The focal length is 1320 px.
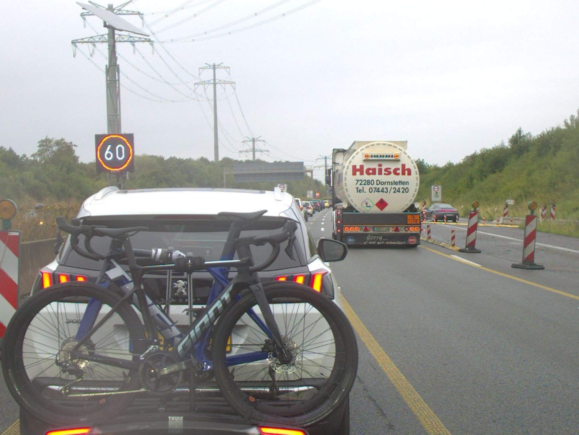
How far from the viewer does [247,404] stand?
6.05 metres

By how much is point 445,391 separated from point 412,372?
926 mm

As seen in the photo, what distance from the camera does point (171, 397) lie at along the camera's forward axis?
6.03 metres

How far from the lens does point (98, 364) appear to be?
617 cm

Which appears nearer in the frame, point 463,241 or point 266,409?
point 266,409

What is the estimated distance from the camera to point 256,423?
601 cm

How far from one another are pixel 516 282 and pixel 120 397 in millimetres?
18630

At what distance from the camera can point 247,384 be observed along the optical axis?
6.66m

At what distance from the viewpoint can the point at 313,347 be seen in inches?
265

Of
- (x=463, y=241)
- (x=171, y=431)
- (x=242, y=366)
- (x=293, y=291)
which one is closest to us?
(x=171, y=431)

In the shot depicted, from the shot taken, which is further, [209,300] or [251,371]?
[209,300]

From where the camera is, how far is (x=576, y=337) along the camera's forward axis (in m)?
14.7

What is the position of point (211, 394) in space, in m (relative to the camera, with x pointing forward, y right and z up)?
(6.05, -0.36, -0.81)

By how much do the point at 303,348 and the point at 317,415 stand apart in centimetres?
50

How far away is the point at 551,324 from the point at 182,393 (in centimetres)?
1090

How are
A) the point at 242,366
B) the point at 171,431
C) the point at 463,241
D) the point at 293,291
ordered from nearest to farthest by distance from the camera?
the point at 171,431 < the point at 242,366 < the point at 293,291 < the point at 463,241

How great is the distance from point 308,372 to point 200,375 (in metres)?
0.54

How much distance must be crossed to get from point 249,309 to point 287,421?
58 cm

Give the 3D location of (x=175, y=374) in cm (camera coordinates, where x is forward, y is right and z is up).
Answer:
(602, -52, -72)

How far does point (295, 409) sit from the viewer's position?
604cm

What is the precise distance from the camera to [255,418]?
6010 millimetres

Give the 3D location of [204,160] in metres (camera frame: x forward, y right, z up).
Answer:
(6.01, -0.39, 0.26)

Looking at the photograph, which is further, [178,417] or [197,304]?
[197,304]
